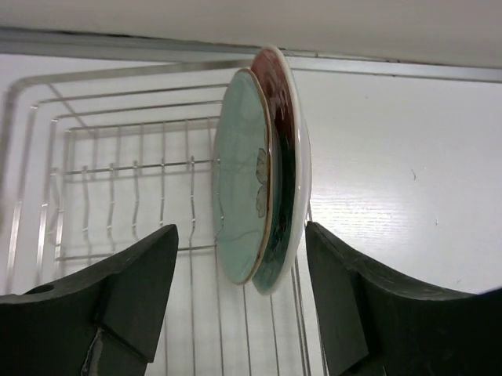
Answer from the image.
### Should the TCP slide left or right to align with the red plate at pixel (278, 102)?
right

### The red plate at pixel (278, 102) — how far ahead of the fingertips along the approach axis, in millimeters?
approx. 128 mm

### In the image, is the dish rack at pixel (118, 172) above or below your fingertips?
above

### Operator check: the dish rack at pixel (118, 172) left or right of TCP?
left

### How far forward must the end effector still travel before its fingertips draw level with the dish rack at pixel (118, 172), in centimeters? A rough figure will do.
approx. 21 cm

